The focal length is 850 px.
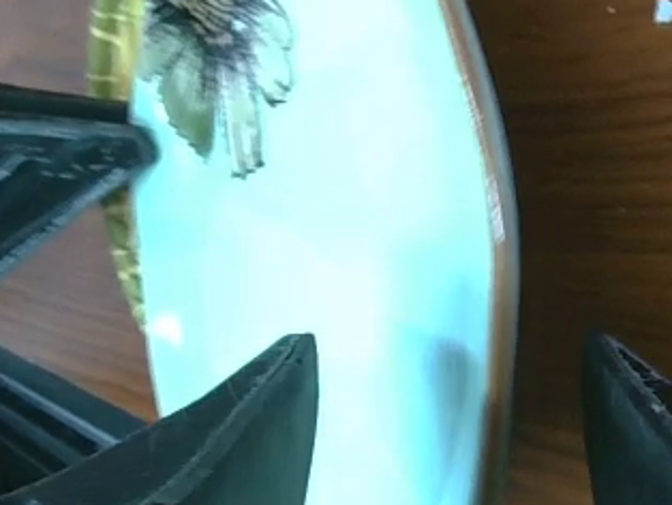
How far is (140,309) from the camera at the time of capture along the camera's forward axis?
30.9 centimetres

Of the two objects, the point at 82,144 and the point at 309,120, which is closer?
the point at 309,120

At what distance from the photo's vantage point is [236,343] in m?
0.236

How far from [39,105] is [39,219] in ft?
0.121

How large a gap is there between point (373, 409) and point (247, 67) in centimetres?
9.0

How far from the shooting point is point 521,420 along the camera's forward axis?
0.682ft

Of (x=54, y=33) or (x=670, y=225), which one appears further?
(x=54, y=33)

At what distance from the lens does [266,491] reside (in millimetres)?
114

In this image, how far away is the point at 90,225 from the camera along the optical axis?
0.384 m

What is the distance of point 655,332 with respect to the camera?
0.565ft

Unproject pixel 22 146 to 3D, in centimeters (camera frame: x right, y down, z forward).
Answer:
(-9.1, -3.1, 26.1)

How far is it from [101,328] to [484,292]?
0.962 feet

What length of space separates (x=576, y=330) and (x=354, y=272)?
5.3 cm

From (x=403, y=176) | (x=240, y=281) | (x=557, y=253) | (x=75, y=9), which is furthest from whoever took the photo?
(x=75, y=9)

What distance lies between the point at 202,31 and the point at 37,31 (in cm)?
18.9

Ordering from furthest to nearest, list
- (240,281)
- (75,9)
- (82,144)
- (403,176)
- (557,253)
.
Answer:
(75,9) > (82,144) > (240,281) > (557,253) > (403,176)

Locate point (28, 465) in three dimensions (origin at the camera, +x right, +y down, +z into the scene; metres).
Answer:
(-0.165, 0.116, 0.482)

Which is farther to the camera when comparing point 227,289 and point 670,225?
point 227,289

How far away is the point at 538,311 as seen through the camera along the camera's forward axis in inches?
7.72

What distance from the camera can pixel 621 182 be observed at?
0.562 ft

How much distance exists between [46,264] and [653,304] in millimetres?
335

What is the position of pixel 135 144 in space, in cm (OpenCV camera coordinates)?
(-5.9, -3.3, 26.4)

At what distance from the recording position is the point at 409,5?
0.149 m
